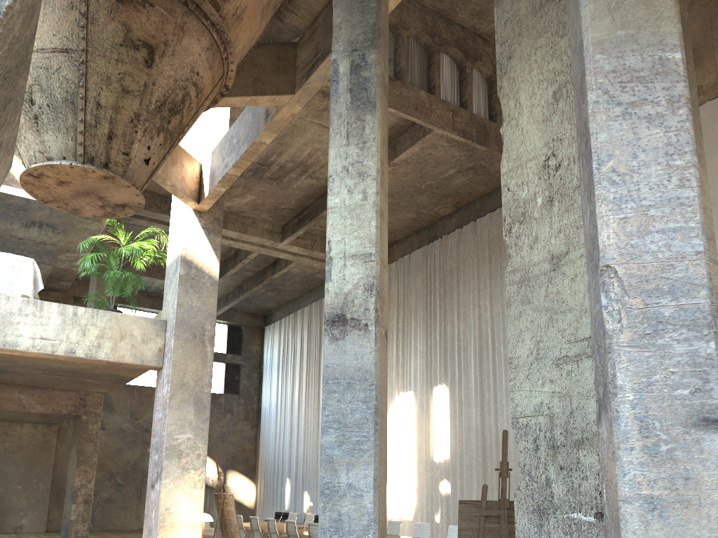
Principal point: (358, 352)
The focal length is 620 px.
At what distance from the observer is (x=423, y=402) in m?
17.3

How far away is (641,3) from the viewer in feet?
7.13

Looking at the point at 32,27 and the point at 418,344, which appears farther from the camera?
the point at 418,344

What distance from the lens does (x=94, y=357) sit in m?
8.48

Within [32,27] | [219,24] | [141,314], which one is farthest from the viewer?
[141,314]

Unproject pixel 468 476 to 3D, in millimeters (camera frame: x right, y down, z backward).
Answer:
(2730, 3099, -15328)

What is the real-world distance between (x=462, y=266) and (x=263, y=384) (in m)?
13.0

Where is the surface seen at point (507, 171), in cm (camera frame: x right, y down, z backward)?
(86, -105, -356)

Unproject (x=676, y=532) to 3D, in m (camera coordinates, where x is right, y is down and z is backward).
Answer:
(0.92, 0.52, -1.79)

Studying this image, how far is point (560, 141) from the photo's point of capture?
325cm

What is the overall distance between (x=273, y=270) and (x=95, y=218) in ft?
35.3

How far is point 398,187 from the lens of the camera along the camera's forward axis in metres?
16.1

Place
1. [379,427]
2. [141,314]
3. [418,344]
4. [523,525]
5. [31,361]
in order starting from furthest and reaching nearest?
[141,314]
[418,344]
[31,361]
[379,427]
[523,525]

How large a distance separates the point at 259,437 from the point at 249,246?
10.7 m

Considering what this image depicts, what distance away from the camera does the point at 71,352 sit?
27.3 feet

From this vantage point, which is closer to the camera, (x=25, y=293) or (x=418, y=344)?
(x=25, y=293)

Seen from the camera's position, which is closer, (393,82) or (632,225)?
(632,225)

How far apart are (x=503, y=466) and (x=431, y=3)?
11314 millimetres

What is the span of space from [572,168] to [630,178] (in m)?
1.19

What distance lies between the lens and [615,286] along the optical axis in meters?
2.00

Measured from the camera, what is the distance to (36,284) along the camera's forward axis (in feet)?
29.2

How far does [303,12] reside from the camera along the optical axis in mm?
6255

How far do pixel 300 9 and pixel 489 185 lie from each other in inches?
416
